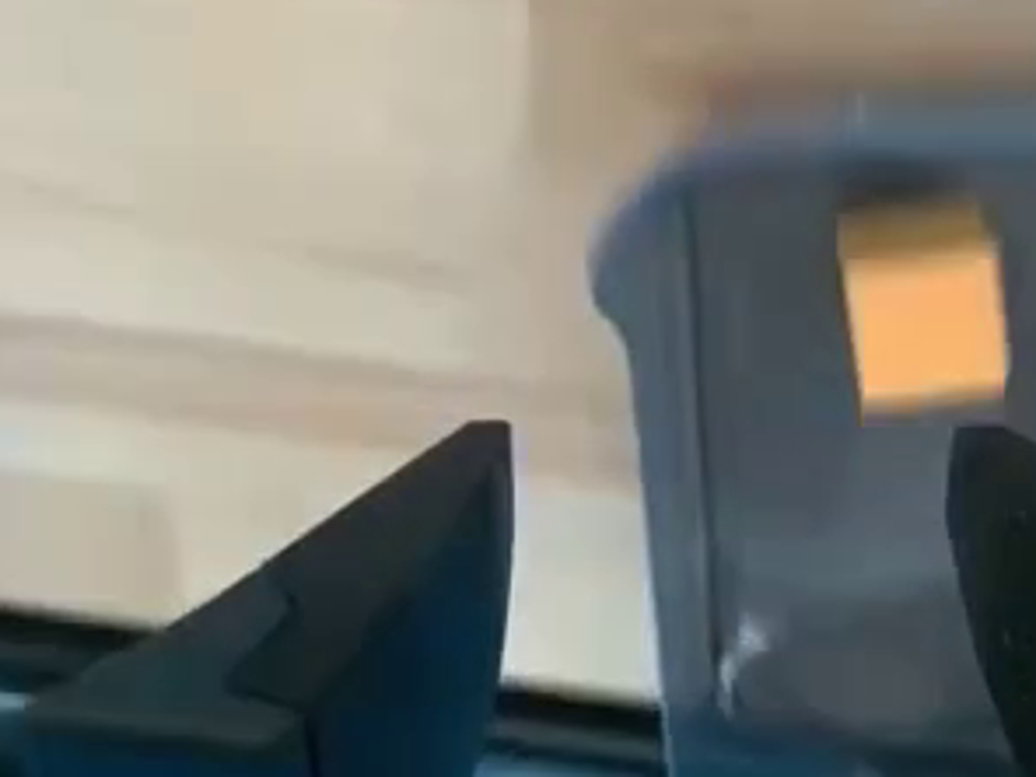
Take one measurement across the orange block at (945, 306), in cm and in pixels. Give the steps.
True size ~ 3.2 cm
Endpoints: (844, 317), (1004, 300)
Apparent size = sqrt((1004 - 844)**2 + (317 - 300)**2) = 161 px
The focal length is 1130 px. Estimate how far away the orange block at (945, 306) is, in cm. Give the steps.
Distance = focal length * true size / apparent size = 1130 * 3.2 / 161 = 22.5 cm
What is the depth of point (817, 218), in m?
0.257
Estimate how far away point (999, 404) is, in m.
0.267
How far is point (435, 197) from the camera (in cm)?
27.1
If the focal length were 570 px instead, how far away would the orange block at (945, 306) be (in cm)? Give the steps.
Distance = focal length * true size / apparent size = 570 * 3.2 / 161 = 11.3 cm
